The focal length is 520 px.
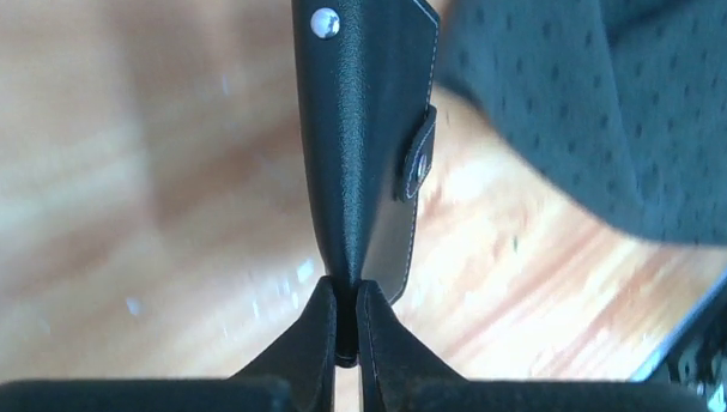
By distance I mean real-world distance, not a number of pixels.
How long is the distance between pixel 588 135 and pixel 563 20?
66 millimetres

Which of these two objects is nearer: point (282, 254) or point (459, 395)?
point (459, 395)

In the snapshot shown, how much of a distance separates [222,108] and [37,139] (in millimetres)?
63

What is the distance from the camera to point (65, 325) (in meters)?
0.173

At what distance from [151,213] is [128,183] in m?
0.013

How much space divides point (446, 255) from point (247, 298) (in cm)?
10.7

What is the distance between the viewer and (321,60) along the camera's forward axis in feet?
0.412

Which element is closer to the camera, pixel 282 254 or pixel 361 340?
pixel 361 340

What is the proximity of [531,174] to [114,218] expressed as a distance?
0.717ft

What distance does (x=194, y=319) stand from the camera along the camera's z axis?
0.198 m

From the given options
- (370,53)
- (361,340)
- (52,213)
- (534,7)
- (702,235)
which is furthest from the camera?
(702,235)

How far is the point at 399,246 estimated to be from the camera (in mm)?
168

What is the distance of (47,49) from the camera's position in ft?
0.545

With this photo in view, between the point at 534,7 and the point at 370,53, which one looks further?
the point at 534,7

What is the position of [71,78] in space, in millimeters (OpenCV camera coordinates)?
(-97, -42, 170)

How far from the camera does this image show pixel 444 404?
0.033m

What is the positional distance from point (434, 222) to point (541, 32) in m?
0.106

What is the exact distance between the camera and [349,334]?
0.328ft

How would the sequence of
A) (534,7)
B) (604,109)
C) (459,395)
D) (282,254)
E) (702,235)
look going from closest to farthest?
1. (459,395)
2. (282,254)
3. (534,7)
4. (604,109)
5. (702,235)

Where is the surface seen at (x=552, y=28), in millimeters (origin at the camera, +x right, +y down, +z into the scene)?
(92, -87, 256)

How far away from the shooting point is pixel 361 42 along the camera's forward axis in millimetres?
127

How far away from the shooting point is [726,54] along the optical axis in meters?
0.317

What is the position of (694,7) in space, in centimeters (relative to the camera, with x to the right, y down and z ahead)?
(18.6, -11.1, 29.4)
